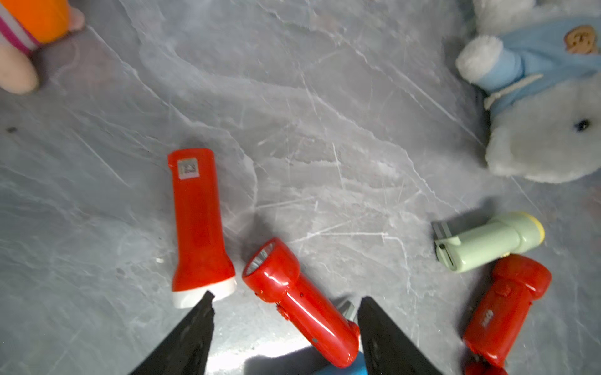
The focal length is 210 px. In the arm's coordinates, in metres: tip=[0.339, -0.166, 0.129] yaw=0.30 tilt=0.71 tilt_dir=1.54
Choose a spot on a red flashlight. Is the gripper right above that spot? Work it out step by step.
Red flashlight: pixel (272, 275)
Where the gripper would land: (266, 276)
Offset right in the image ≈ 0.005 m
Offset up in the image ≈ -0.001 m
Image right, in the arm's axes = (cos(yaw), sin(yaw)) = (cos(0.30), sin(0.30)) = (0.955, 0.296)
Image up, in the arm's axes = (-sin(yaw), cos(yaw)) = (-0.296, 0.955)
Move = offset right × image right + offset up × image up = 0.005 × (0.955, 0.296) + (-0.001) × (-0.296, 0.955) = (0.005, 0.001) m
Goal = tip + move = (0.339, -0.166) + (0.005, 0.001) = (0.344, -0.165) m
Length of the move = √(0.005² + 0.001²) = 0.005 m
Lined up (within 0.02 m)? 0.005 < 0.02, so yes
